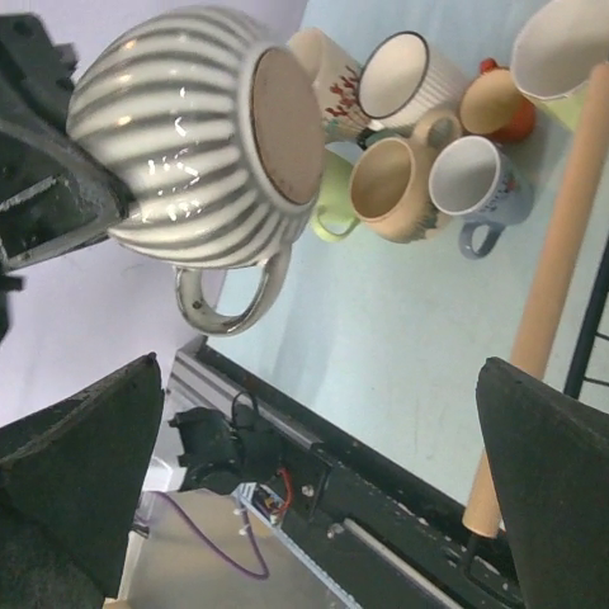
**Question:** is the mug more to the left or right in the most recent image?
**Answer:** right

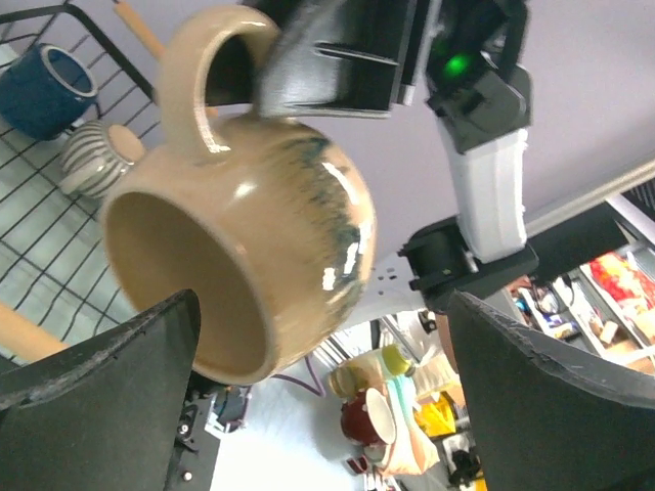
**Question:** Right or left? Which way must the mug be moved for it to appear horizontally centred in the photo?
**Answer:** right

